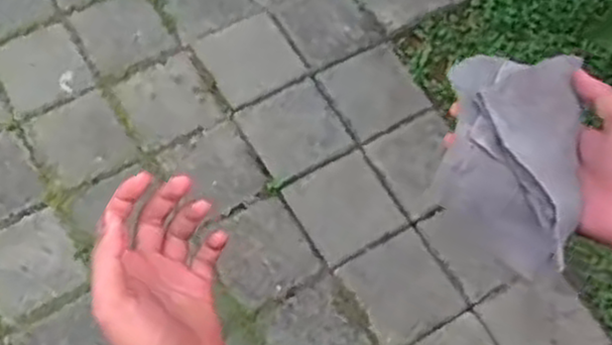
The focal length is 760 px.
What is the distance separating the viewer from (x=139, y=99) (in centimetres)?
177.9

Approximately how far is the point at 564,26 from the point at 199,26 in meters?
0.926

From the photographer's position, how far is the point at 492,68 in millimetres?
673

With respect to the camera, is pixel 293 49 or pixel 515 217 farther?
pixel 293 49

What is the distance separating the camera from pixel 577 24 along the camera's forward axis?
6.481ft

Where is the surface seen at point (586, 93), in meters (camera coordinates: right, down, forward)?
(0.223, -0.063, 0.621)

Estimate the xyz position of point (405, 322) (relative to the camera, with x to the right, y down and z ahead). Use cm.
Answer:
(20.6, 31.0, 159.4)

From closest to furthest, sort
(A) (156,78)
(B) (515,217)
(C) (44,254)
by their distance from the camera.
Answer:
1. (B) (515,217)
2. (C) (44,254)
3. (A) (156,78)

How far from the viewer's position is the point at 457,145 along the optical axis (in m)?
0.611

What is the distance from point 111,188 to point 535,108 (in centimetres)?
118.3

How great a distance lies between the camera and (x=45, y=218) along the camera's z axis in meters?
1.619

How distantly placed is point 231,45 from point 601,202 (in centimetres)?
132.7

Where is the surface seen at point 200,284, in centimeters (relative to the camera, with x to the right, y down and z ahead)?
(-7.3, 7.8, 52.4)

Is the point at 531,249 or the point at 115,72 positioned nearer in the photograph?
the point at 531,249

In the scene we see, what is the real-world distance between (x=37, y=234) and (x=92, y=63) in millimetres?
441

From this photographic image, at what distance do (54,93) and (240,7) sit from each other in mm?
499

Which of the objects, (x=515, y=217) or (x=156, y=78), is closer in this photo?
(x=515, y=217)

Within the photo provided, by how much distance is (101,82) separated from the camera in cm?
178.2

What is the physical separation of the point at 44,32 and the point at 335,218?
32.50 inches

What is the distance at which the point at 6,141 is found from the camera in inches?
65.81

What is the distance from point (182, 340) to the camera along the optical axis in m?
0.453

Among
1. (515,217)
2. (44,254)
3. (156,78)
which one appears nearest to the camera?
(515,217)

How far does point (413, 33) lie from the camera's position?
6.264 feet
